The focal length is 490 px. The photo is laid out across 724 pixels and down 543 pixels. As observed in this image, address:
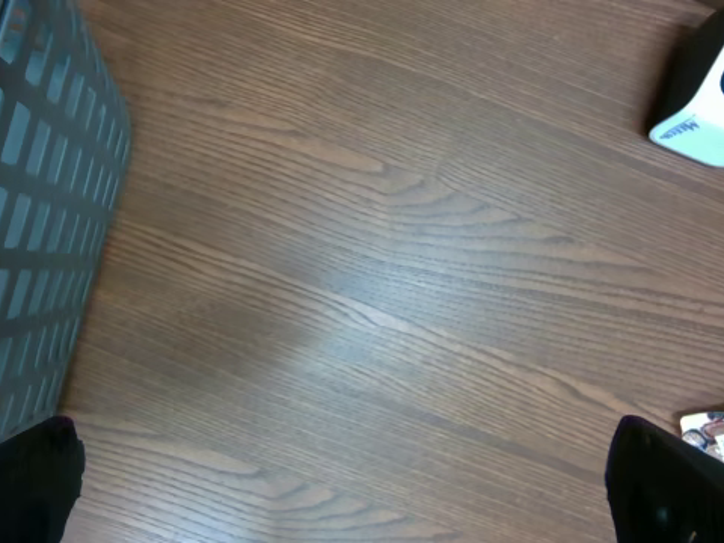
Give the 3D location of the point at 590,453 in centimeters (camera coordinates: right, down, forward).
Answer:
(20.5, 16.4, 45.8)

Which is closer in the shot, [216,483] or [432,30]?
[216,483]

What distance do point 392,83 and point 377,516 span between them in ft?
1.254

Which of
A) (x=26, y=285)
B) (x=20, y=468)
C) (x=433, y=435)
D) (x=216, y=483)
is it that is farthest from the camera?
(x=433, y=435)

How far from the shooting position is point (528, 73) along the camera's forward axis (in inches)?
18.17

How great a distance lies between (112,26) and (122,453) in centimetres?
36.6

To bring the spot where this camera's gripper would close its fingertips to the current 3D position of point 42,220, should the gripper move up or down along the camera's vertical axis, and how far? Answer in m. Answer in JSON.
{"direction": "up", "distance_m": 0.061}

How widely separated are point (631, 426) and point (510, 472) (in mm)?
397

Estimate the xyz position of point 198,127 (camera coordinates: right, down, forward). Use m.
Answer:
(-0.142, -0.125, 0.414)

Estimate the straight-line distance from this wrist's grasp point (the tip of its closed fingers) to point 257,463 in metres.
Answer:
0.354

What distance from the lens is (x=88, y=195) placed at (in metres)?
0.303

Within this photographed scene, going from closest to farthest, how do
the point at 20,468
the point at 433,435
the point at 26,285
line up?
the point at 20,468
the point at 26,285
the point at 433,435

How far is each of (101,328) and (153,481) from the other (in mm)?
137

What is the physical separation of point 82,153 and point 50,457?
0.250 m

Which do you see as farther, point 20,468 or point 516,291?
point 516,291

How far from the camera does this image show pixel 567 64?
46.8cm

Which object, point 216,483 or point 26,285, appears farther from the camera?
point 216,483

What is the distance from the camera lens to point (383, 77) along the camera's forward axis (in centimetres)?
44.1

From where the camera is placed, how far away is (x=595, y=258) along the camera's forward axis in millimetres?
465

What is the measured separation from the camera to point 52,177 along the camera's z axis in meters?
0.241

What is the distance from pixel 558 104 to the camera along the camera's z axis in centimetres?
46.5

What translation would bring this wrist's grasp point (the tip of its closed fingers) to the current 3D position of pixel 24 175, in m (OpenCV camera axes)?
(-0.148, -0.079, 0.119)

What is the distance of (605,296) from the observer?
0.465 meters

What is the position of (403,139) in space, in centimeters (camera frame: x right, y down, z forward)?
(3.6, -11.8, 44.1)

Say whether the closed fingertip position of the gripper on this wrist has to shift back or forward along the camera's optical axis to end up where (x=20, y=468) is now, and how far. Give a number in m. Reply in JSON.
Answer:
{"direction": "back", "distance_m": 0.025}

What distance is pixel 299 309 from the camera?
1.384ft

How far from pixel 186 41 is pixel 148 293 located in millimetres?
222
